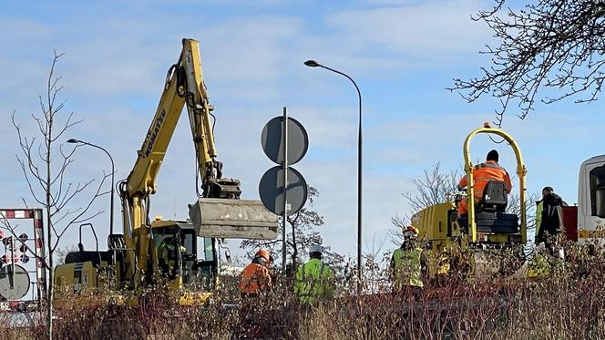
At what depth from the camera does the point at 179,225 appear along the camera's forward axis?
20344 mm

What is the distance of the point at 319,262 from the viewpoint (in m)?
12.1

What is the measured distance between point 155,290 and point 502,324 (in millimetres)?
4257

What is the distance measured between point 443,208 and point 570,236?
244cm

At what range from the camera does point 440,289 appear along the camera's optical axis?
9.72m

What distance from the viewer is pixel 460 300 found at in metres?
9.41

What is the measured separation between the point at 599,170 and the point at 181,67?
26.8 ft

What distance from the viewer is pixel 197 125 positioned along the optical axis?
19375 millimetres

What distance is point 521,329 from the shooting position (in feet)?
29.1

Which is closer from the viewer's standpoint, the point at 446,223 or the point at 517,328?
the point at 517,328

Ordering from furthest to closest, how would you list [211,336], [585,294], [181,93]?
1. [181,93]
2. [211,336]
3. [585,294]

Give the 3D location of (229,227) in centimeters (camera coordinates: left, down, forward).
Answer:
(108, 84, 1673)

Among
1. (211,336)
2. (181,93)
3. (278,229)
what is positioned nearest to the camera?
(211,336)

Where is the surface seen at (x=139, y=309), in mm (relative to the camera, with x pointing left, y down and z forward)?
(1684, 1443, 11797)

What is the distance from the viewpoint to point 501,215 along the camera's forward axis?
17188 millimetres

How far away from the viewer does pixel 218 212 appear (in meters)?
16.7

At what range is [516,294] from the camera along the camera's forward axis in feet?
30.2

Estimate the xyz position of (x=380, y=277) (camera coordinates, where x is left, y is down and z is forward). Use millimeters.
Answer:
(-690, 953, 10094)

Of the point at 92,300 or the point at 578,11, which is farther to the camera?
the point at 92,300

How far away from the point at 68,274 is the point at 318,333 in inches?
535

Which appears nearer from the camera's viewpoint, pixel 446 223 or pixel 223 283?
pixel 223 283

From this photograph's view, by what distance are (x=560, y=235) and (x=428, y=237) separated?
830cm

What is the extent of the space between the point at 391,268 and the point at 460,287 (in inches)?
27.1
